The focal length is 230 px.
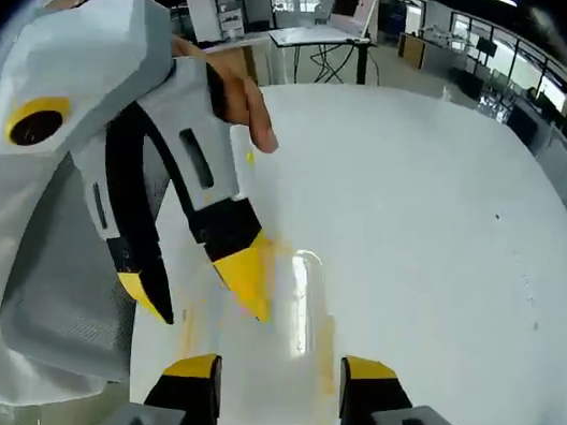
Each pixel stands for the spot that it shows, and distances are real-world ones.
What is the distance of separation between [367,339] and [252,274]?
0.173 meters

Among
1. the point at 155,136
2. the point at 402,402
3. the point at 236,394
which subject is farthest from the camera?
the point at 236,394

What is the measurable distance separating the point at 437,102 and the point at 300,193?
62.8 cm

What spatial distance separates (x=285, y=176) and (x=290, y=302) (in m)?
0.188

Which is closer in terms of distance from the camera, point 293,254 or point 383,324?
point 383,324

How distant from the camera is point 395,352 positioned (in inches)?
7.12

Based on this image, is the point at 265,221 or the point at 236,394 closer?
the point at 236,394

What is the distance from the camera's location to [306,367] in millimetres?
182

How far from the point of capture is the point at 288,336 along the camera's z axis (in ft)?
0.669

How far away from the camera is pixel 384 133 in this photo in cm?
40.7

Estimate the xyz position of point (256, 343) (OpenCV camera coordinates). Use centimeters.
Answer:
(-2.8, 13.3, 20.0)

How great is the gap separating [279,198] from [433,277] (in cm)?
23.0

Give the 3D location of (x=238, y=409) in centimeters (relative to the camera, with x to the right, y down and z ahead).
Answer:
(-4.4, 19.1, 15.6)

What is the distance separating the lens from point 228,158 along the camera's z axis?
82 mm

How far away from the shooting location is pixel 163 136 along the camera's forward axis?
3.14 inches

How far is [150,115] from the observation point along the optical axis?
78 millimetres

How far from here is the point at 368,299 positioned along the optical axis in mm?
220

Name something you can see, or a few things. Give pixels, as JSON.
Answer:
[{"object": "monitor", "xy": [350, 0]}]
